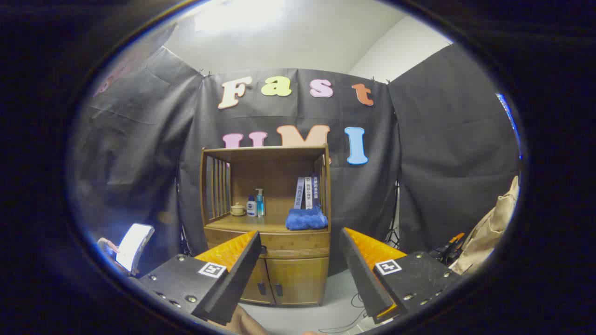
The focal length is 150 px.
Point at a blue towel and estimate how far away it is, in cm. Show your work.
Position in the image: (305, 219)
Edge pixels: (286, 219), (326, 217)
Size in the image = √((326 − 286)² + (219 − 217)²) = 40 px
Real size ≈ 16.3 cm
Distance = focal length × real size ÷ size in the image = 150 × 16.3 ÷ 40 = 61.1 cm
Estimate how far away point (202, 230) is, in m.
0.815
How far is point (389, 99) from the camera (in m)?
1.121
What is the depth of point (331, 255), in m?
0.954
